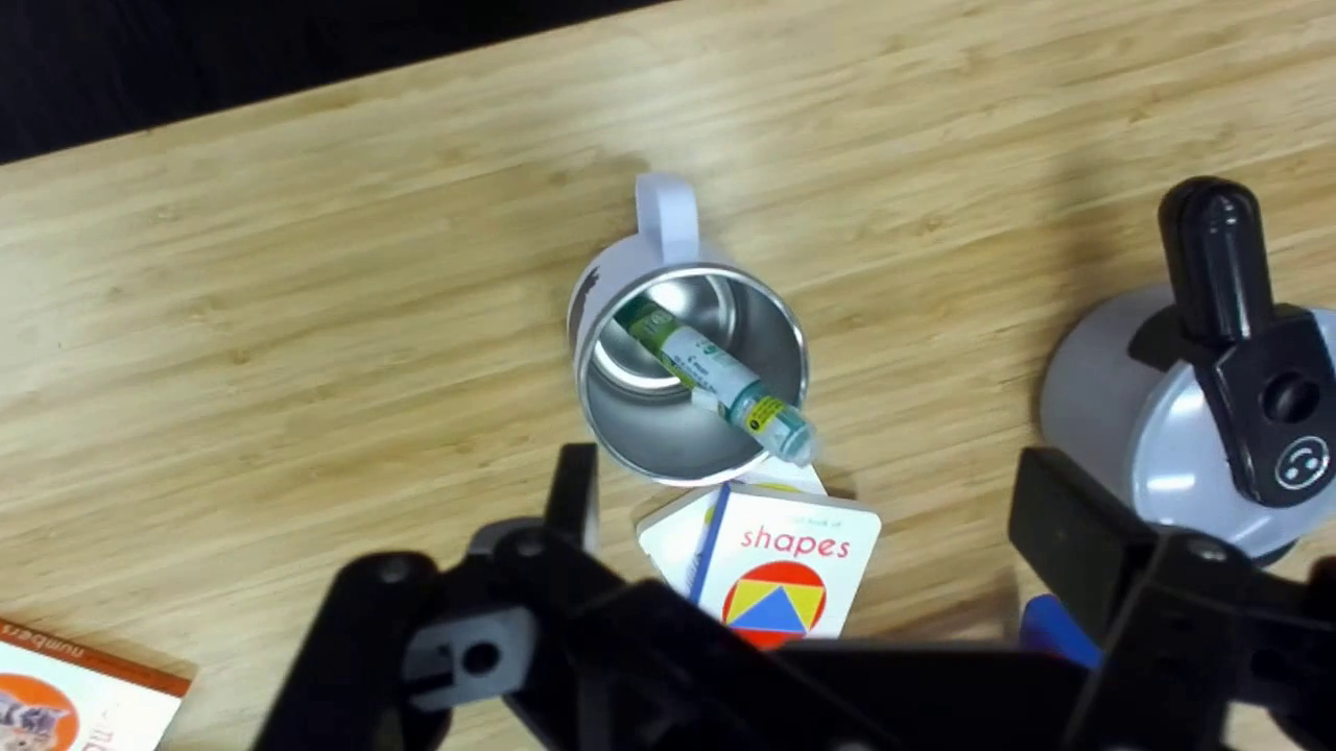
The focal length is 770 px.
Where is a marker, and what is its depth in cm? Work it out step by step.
Pixel: (711, 370)
Edges: (702, 404), (735, 359)
Size in the image = √((735 − 702)² + (404 − 359)²) = 56 px
True size ≈ 2.2 cm
Depth = focal length × true size ÷ size in the image = 770 × 2.2 ÷ 56 = 30.3 cm
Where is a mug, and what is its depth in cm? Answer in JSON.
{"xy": [668, 438], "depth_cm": 33.2}
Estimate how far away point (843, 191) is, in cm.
37.2
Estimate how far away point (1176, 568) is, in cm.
11.0
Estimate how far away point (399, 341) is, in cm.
36.1
